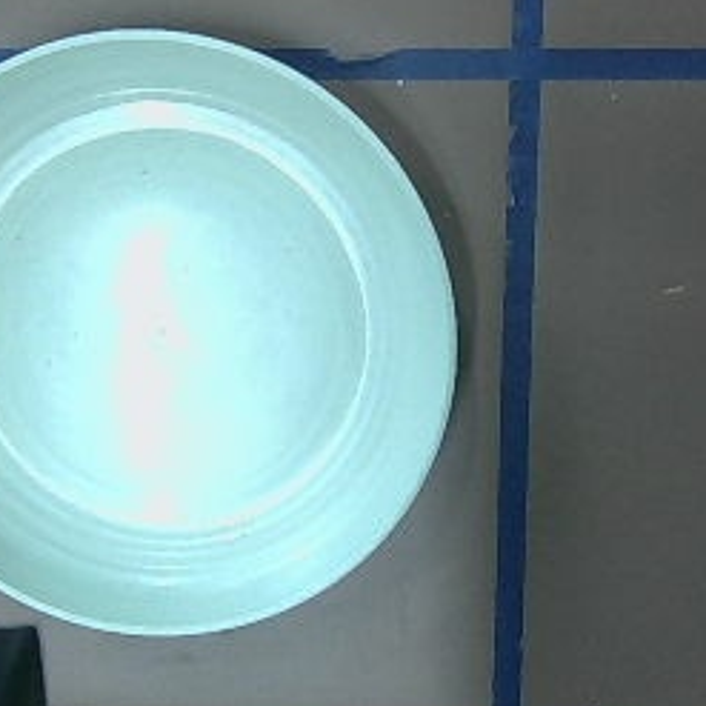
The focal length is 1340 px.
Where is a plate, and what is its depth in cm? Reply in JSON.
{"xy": [150, 332], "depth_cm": 44.3}
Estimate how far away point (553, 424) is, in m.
0.45
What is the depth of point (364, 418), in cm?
44.1
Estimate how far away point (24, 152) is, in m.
0.43
